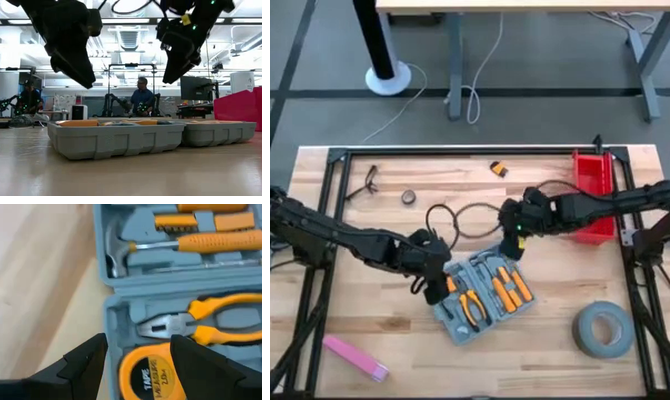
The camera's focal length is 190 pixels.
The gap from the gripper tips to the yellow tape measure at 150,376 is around 7.0 centimeters.
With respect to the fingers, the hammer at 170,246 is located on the right.
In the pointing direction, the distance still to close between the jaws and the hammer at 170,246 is 12.3 centimeters.
